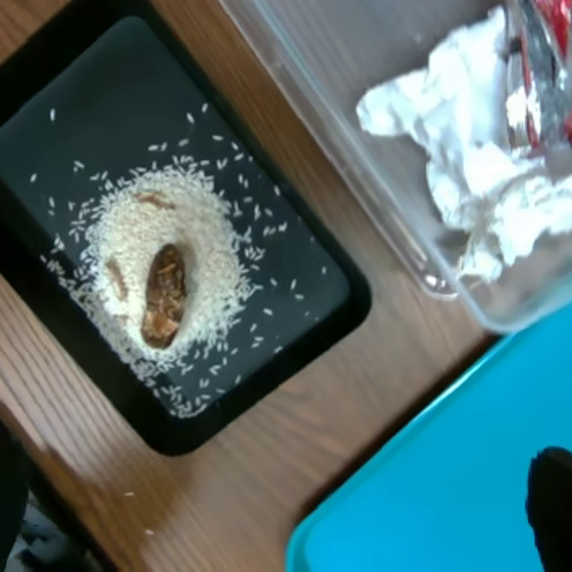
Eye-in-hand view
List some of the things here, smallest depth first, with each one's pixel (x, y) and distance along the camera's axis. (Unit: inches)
1. brown date: [166, 298]; 14.0 in
2. white rice pile: [177, 203]; 14.3 in

